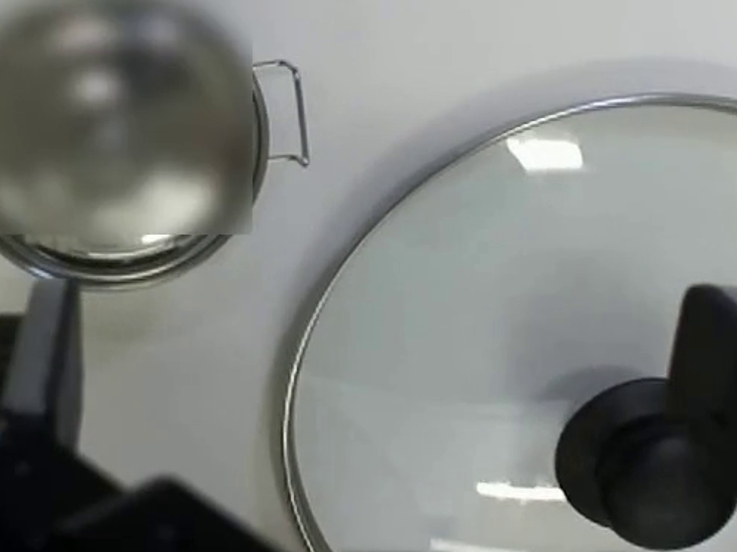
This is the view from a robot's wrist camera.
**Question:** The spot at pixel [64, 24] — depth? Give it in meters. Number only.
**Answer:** 0.308

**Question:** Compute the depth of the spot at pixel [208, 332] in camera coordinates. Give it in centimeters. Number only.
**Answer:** 39.3

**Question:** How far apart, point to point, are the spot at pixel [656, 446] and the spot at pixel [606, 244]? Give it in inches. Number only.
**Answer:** 2.8

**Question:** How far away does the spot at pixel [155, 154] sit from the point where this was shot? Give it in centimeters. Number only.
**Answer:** 32.8

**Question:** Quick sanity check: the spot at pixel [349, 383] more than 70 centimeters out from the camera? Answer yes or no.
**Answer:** No

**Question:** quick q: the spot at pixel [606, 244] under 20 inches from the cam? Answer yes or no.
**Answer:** Yes

